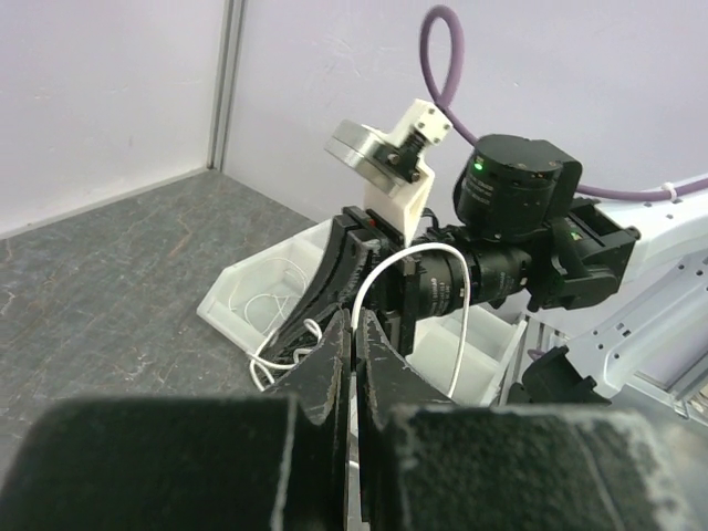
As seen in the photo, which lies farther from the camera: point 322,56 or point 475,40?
point 322,56
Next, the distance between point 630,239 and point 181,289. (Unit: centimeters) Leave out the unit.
54.9
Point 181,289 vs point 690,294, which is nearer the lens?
point 690,294
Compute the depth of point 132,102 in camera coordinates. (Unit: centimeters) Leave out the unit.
71.9
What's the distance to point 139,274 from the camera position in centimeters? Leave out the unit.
61.8
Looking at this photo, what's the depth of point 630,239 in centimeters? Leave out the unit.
30.9
